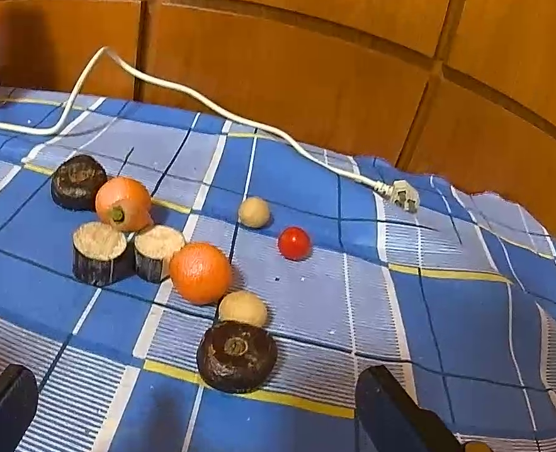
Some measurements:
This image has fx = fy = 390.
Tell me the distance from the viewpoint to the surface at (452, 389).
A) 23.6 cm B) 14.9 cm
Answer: A
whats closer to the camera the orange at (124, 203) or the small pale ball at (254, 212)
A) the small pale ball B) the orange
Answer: B
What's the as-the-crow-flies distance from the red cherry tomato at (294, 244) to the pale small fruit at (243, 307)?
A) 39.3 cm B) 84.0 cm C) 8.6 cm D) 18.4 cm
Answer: C
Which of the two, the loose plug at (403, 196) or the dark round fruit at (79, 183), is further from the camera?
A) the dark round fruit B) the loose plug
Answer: B
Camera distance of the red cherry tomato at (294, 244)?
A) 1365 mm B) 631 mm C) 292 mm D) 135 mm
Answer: C
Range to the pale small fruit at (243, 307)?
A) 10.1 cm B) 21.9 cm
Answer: B
